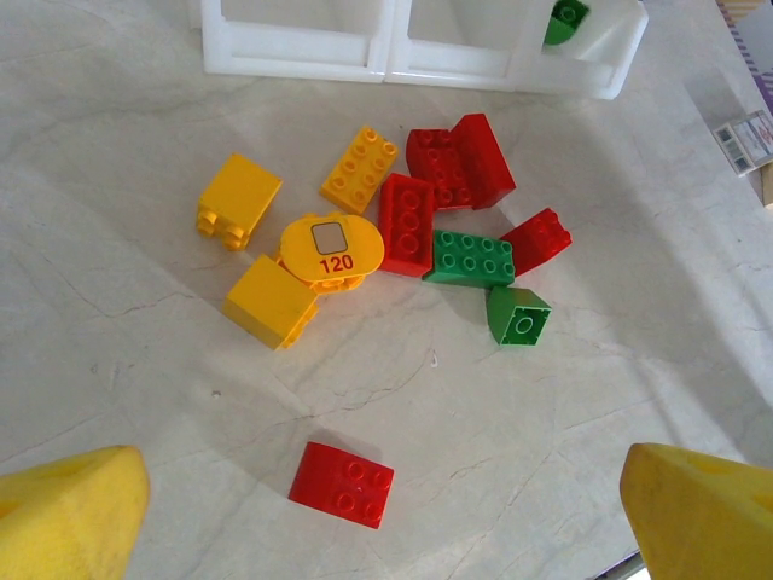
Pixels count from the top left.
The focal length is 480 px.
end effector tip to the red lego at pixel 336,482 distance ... 172mm
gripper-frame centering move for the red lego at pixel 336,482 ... 23mm left, 128mm down
